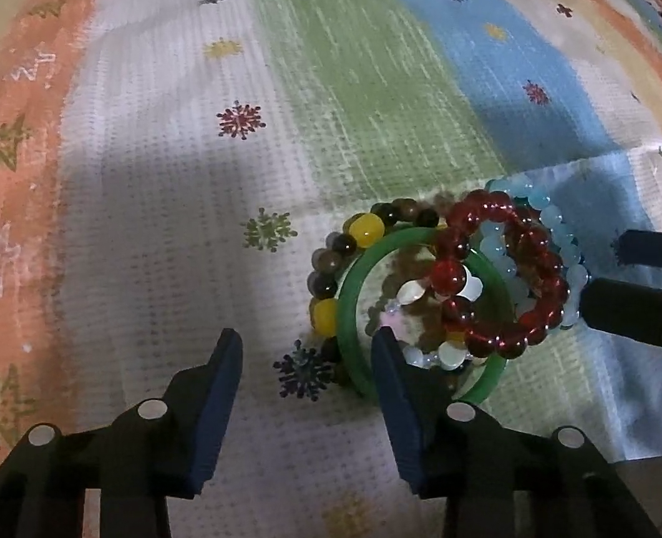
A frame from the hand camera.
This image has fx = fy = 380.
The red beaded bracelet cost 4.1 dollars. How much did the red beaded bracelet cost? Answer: The red beaded bracelet cost 4.1 dollars.
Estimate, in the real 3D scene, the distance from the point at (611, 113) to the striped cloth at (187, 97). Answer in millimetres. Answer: 301 millimetres
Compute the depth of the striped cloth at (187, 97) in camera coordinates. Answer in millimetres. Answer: 170 millimetres
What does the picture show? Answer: A pile of beaded bracelets and a green bangle lies on a striped cloth with snowflake prints, with black gripper fingers in view.
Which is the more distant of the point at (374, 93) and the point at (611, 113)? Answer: the point at (611, 113)
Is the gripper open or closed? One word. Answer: Open
